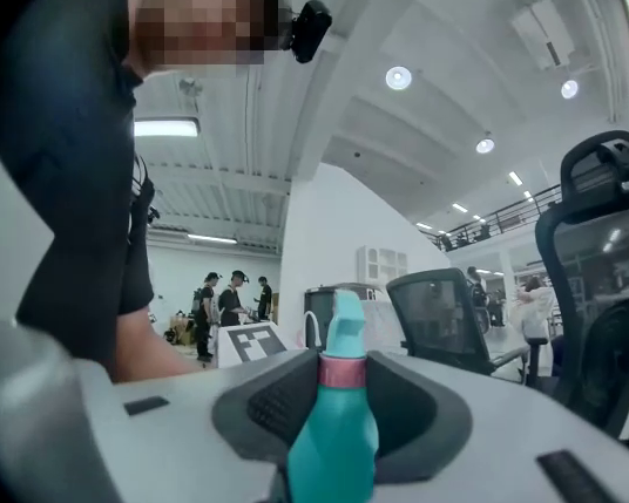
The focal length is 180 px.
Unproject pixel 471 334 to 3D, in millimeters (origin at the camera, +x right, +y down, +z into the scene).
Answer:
(500, 268, 402)

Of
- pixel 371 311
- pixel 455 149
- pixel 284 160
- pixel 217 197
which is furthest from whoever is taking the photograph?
pixel 455 149

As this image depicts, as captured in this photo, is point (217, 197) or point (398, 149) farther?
point (398, 149)

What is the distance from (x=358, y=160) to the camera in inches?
178.70

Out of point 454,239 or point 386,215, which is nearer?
point 386,215

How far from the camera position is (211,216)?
3.799 metres

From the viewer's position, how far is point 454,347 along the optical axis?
0.472 m

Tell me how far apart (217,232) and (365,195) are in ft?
11.456

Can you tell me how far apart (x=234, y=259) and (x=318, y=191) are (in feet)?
9.312

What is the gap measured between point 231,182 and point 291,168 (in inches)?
34.26

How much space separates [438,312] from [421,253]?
326.9 centimetres

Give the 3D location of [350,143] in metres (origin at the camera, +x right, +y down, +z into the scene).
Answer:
(0.825, -2.739, 4.064)

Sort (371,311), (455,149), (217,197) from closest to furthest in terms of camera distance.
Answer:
1. (371,311)
2. (217,197)
3. (455,149)

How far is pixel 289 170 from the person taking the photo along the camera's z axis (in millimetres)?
2391

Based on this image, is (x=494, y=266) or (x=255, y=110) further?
(x=494, y=266)

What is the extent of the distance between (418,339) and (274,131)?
7.400 ft

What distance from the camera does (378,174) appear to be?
16.088 ft

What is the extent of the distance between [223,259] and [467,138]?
23.076ft

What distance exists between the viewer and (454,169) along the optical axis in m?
4.138

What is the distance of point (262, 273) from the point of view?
4.485 m

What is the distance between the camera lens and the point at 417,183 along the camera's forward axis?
5.010m

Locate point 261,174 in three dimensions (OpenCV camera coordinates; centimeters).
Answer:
(-78.5, -111.3, 247.0)

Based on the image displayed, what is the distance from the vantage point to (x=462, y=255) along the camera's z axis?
14.250 ft
